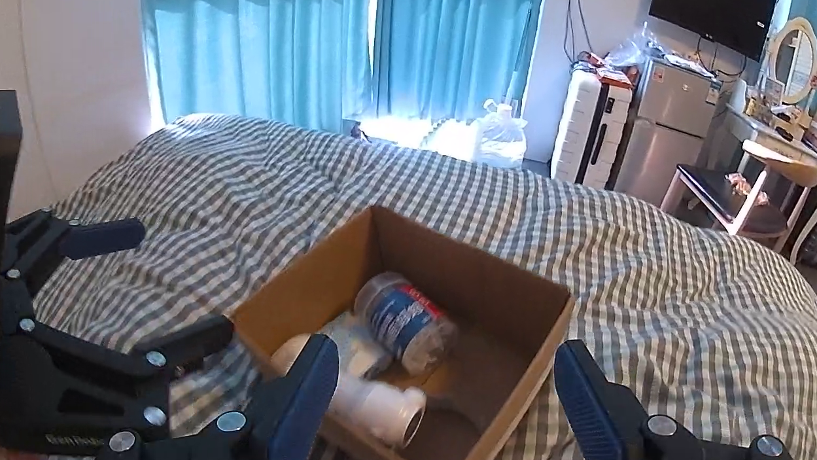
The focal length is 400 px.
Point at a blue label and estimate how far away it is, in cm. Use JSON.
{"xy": [407, 313], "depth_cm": 35.5}
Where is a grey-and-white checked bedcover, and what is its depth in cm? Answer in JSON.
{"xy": [676, 322], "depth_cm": 43.2}
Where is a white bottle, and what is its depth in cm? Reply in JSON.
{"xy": [382, 403], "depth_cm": 28.0}
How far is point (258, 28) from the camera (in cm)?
115.4
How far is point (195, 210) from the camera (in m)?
0.45
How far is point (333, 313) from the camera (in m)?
0.40
